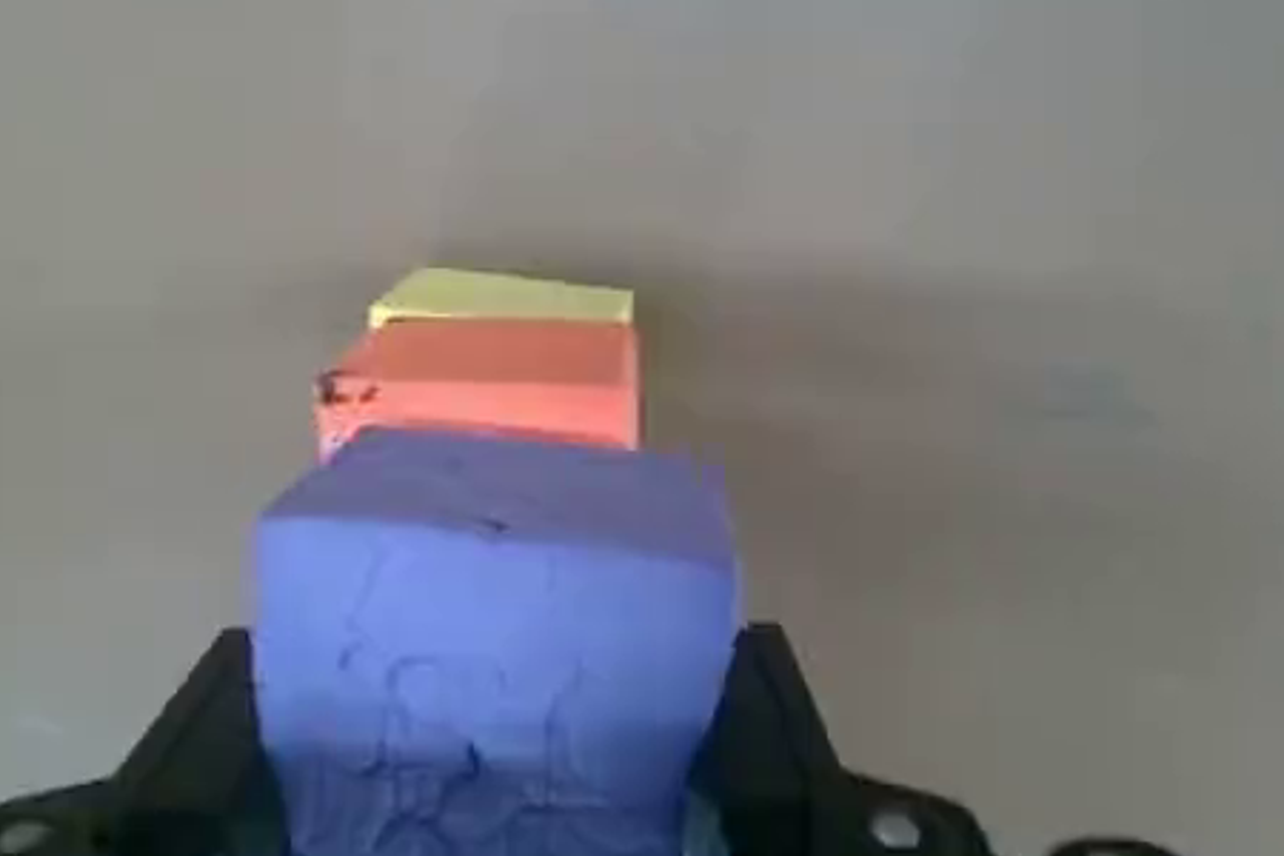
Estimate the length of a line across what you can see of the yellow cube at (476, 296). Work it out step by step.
Real size ≈ 7.0 cm
Edge pixels: (380, 298), (631, 295)
Size in pixels = sqrt((631 - 380)^2 + (298 - 295)^2) = 251 px
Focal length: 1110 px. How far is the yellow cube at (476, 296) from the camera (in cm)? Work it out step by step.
Depth = focal length * real size / size in pixels = 1110 * 7.0 / 251 = 31.0 cm
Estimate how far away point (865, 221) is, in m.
0.31
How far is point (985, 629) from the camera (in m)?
0.33
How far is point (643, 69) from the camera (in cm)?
30.5
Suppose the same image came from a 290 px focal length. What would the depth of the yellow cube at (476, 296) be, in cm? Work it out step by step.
Depth = focal length * real size / size in pixels = 290 * 7.0 / 251 = 8.1 cm
